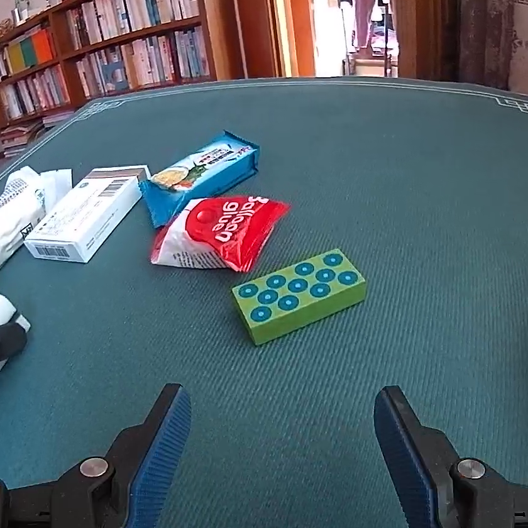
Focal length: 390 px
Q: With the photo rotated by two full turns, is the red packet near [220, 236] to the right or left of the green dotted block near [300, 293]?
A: left
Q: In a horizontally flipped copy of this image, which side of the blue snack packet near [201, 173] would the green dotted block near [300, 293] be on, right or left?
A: left
